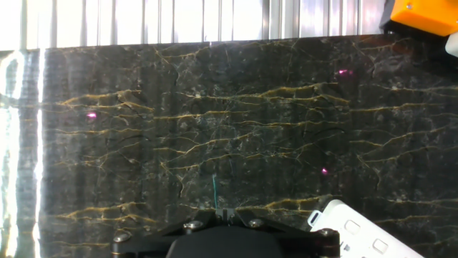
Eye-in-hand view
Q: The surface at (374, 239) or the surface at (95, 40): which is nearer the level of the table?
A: surface at (95, 40)
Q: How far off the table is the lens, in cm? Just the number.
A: 41.2
